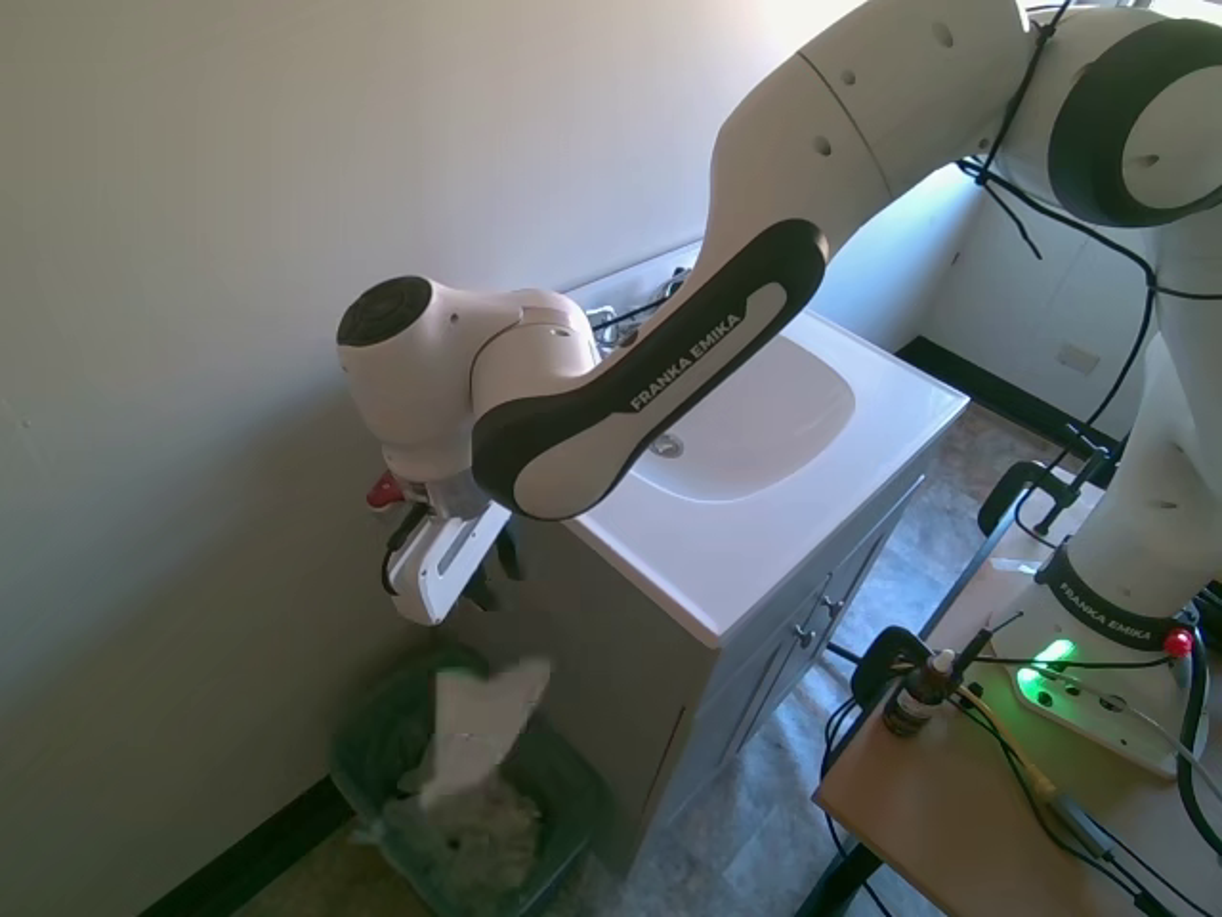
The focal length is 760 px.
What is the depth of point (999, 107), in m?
0.44
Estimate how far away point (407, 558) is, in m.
0.59
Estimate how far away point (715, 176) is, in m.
0.47
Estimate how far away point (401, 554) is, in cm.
58.5
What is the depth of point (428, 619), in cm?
61.6
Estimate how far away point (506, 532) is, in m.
0.71
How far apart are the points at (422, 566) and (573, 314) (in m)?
0.23
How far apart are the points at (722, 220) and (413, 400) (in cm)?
23.3
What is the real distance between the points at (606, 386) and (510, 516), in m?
0.29
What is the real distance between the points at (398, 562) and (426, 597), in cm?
4.1
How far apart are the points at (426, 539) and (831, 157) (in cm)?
39.3
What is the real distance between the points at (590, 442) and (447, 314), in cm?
13.5
